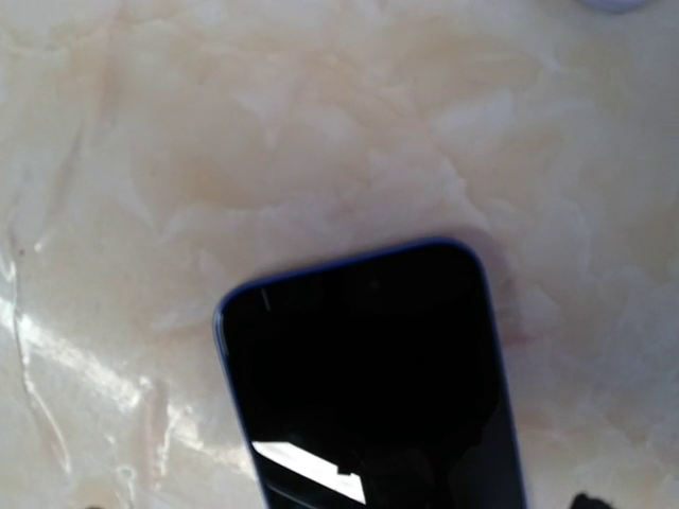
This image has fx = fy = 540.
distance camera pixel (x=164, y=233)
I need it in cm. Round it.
14 centimeters.
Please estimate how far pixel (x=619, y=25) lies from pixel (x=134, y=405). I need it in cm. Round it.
18 centimeters.
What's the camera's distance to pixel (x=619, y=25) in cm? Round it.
14 centimeters.
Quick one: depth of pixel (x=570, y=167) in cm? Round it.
14 centimeters.
